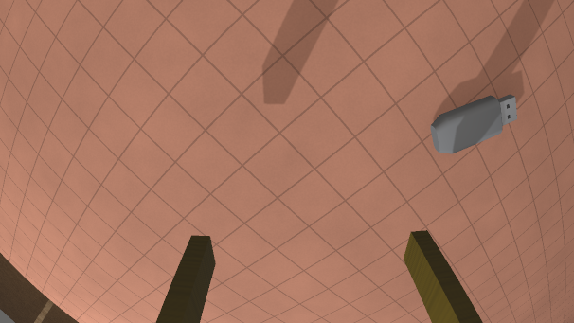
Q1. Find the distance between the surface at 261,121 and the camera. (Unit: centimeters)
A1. 12 cm

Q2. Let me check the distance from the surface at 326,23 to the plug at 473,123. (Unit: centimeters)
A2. 7 cm

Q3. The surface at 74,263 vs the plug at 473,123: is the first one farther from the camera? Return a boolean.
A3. true

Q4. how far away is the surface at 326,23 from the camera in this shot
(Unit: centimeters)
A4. 10 cm

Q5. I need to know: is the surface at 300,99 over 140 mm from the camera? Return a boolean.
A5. false

